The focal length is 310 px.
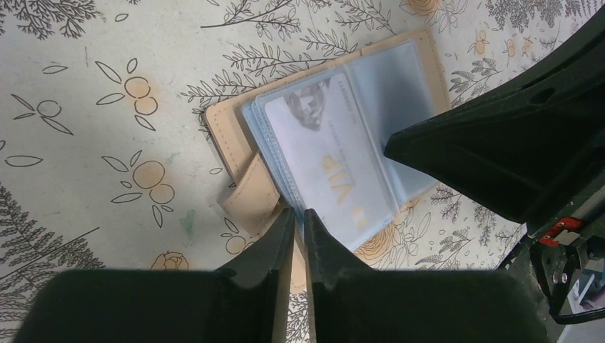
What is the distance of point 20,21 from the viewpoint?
110 millimetres

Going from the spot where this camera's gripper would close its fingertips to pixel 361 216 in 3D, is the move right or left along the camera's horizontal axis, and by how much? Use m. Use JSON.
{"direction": "right", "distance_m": 0.036}

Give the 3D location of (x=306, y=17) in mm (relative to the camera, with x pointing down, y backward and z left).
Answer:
(-87, -168, -1)

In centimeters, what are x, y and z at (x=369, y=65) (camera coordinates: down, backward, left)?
(-6.5, -18.3, -3.9)

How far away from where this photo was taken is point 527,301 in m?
0.032

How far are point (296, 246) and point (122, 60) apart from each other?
0.118m

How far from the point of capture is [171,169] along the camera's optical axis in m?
0.135

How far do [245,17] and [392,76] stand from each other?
3.76 inches

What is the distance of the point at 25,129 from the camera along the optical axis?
0.364 ft

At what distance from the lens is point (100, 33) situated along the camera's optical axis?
12.2 cm

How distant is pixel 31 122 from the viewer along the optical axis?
4.39 inches

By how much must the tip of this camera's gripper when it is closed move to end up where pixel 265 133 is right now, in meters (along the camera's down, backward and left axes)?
(-0.039, -0.001, 0.017)

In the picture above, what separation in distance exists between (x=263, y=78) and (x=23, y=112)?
9.7 cm

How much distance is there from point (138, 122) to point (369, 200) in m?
0.127

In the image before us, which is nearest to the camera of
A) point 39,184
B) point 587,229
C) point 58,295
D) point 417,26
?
point 58,295

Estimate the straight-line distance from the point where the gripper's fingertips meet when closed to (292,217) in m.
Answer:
0.008

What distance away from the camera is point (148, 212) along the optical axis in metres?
0.131

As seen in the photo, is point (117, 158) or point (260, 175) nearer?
point (117, 158)

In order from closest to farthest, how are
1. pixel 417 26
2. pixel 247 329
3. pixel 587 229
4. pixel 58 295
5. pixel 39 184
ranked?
pixel 58 295, pixel 247 329, pixel 39 184, pixel 587 229, pixel 417 26

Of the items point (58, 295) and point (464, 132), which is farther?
point (464, 132)

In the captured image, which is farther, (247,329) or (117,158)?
(117,158)

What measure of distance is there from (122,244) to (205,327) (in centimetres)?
10.8

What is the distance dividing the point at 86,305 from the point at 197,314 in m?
0.011

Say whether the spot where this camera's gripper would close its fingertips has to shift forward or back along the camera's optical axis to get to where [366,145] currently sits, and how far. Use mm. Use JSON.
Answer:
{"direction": "forward", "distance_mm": 32}

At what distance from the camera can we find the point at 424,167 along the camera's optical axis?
0.177 metres

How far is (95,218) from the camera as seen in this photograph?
0.399ft

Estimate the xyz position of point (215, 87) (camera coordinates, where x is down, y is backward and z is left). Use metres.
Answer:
(-0.041, -0.144, 0.042)
